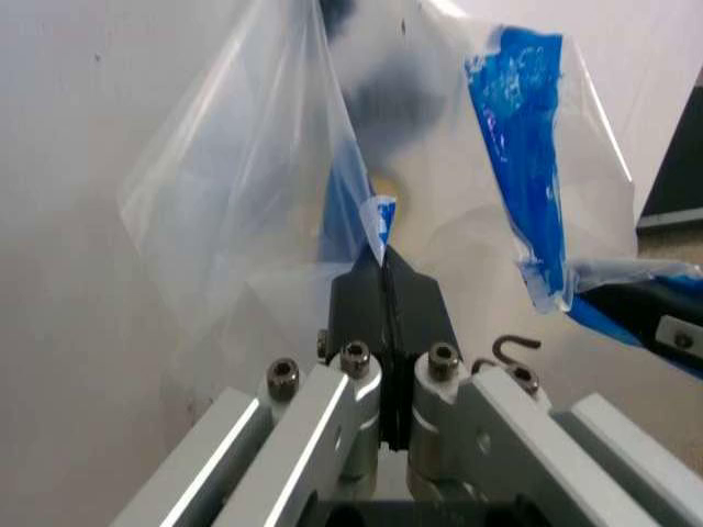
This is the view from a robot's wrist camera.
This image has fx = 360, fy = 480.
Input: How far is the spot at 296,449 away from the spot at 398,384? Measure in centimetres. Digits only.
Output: 4.1
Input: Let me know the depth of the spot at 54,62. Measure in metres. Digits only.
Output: 0.194
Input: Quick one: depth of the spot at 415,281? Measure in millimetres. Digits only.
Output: 124
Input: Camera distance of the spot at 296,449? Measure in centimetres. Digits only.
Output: 6.6
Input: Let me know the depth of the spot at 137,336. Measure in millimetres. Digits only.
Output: 290
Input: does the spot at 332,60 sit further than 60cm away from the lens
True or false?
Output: false
